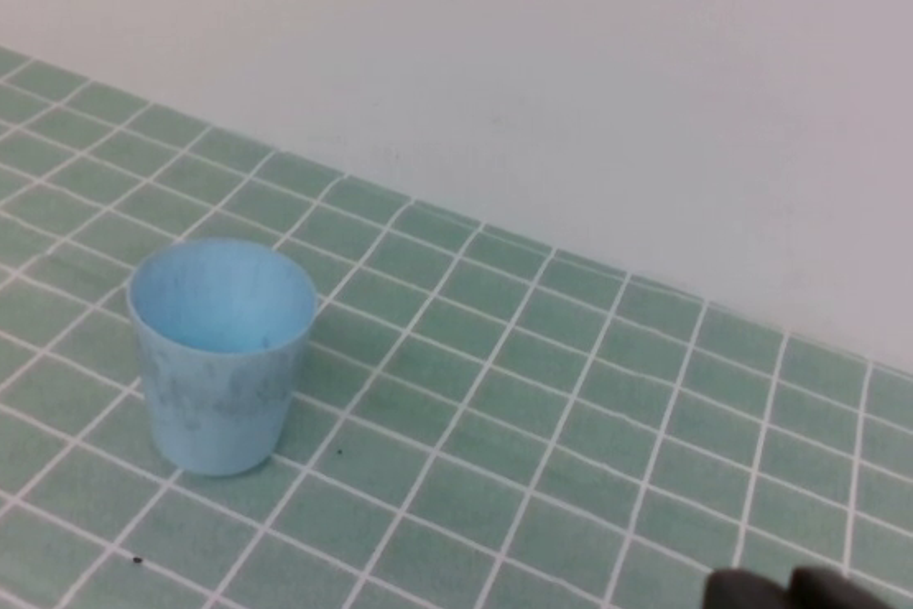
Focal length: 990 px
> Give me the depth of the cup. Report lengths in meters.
Approximately 0.45 m
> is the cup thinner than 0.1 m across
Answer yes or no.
Yes
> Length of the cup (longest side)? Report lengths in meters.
Approximately 0.10 m
